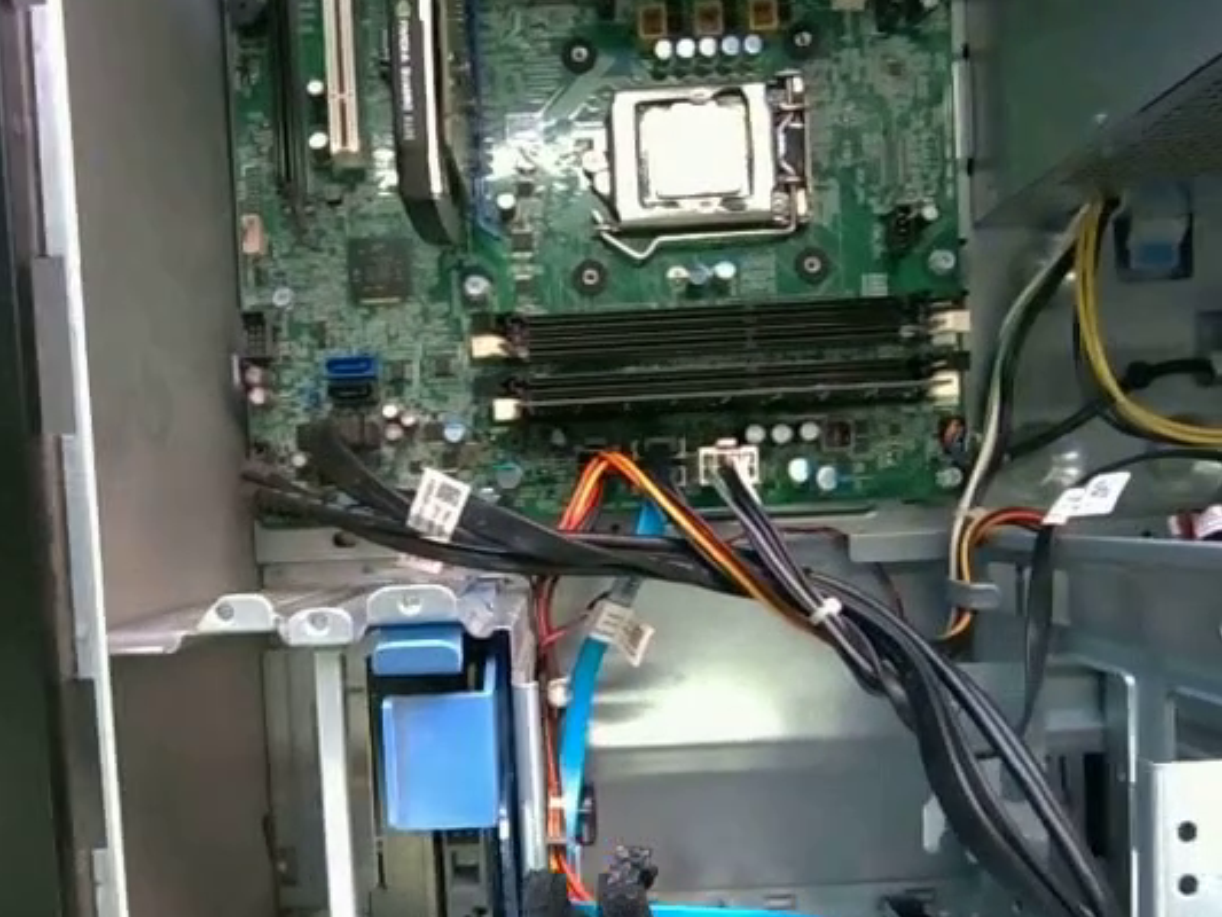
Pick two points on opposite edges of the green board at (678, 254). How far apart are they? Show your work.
Actual size ≈ 24.2 cm
Edge pixels: (241, 254), (959, 254)
Size in the image = 959 - 241 = 718 px
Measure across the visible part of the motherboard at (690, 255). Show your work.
Actual size ≈ 24.4 cm
Edge pixels: (239, 255), (961, 255)
Size in the image = 961 - 239 = 722 px
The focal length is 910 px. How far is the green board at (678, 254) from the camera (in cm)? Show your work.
Depth = focal length × actual size / size in the image = 910 × 24.2 / 718 = 30.7 cm
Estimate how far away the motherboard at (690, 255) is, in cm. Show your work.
Depth = focal length × actual size / size in the image = 910 × 24.4 / 722 = 30.8 cm
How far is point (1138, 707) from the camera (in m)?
0.221
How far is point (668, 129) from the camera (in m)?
0.300
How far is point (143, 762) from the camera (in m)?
0.225
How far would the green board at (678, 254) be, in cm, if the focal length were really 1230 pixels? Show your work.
Depth = focal length × actual size / size in the image = 1230 × 24.2 / 718 = 41.5 cm
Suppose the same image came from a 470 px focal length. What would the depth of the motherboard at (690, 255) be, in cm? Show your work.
Depth = focal length × actual size / size in the image = 470 × 24.4 / 722 = 15.9 cm
